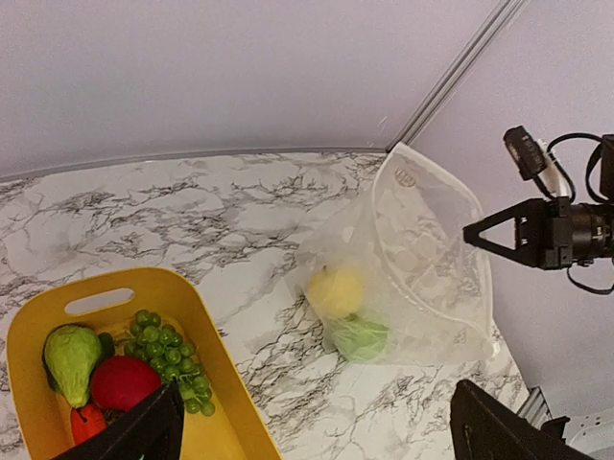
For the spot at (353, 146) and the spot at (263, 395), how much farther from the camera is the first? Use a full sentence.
The difference in camera distance, the spot at (353, 146) minus the spot at (263, 395), is 40.2 centimetres.

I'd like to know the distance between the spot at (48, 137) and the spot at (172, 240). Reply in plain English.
Straight-line distance, the spot at (48, 137) to the spot at (172, 240): 27.5 centimetres.

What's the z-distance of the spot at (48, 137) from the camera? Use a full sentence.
The camera is separated from the spot at (48, 137) by 37.8 centimetres.

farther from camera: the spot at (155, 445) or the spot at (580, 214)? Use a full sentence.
In this photo, of the spot at (155, 445) and the spot at (580, 214), the more distant one is the spot at (580, 214).

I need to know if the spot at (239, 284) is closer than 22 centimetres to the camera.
no

